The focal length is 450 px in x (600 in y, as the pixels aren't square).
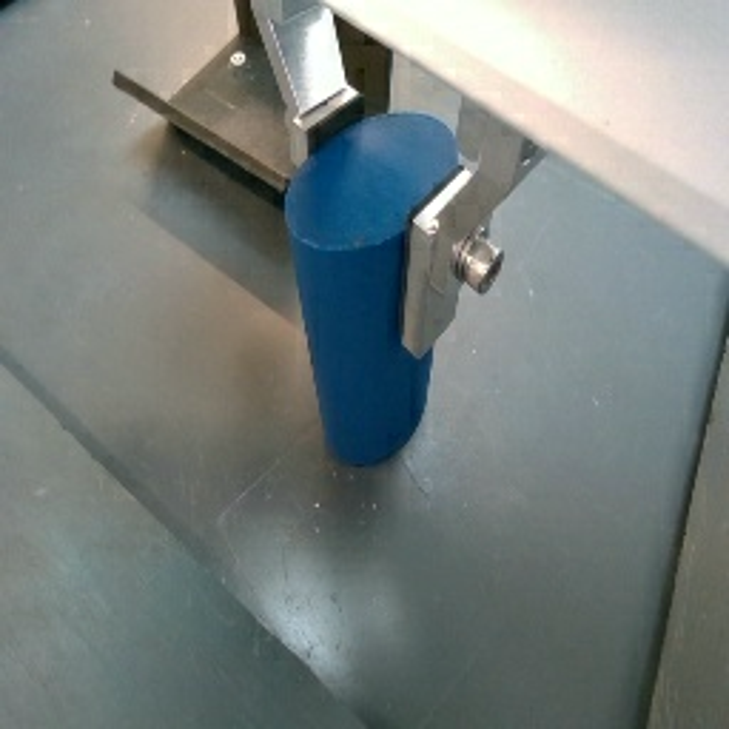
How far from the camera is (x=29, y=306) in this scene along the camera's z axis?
8.96 inches

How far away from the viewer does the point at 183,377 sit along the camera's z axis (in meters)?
0.212

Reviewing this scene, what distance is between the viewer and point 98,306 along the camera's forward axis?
0.227 metres

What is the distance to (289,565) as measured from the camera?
0.180 m

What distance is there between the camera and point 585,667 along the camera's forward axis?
166 mm

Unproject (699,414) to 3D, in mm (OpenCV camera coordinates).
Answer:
(161, 18, 207)

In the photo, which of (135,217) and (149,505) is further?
(135,217)

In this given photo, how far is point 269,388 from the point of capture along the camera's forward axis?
0.210 meters

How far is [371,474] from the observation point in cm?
19.5

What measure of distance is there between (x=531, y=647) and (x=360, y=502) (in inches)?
3.07

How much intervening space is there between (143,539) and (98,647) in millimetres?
37

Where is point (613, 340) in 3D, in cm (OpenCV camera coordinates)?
(13.0, -0.9, 22.3)

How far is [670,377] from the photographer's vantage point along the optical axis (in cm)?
21.5

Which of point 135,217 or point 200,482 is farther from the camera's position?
point 135,217

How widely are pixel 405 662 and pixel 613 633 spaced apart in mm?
82

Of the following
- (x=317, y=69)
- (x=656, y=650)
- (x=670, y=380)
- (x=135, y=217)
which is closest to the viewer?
(x=317, y=69)

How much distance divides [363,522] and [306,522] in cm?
2.4

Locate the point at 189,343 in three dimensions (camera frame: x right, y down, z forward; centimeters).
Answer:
(-8.3, -0.8, 21.9)

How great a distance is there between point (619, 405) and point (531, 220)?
0.092 meters

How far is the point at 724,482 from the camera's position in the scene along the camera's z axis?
0.179 metres

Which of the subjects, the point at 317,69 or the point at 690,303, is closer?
the point at 317,69

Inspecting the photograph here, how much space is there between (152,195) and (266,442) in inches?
5.53

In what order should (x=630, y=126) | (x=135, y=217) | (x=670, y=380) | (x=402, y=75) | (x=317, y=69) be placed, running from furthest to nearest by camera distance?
(x=402, y=75), (x=135, y=217), (x=670, y=380), (x=317, y=69), (x=630, y=126)
